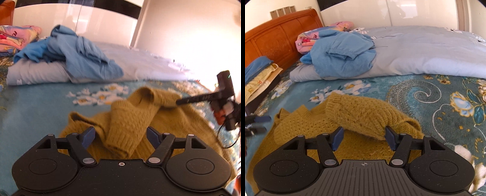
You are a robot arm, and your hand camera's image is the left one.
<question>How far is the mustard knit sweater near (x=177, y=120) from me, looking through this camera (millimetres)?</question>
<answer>Maybe 295mm.</answer>
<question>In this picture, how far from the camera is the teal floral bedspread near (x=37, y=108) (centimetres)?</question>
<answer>22.8cm or so.</answer>
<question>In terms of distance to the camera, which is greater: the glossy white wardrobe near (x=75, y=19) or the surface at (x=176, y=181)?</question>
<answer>The glossy white wardrobe near (x=75, y=19) is further away.</answer>
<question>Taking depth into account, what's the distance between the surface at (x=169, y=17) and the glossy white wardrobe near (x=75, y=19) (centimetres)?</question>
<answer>Roughly 235.6cm.</answer>
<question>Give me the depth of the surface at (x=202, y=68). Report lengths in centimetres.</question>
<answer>Somewhere near 179.2cm.</answer>
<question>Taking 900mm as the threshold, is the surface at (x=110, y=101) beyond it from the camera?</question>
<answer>no</answer>
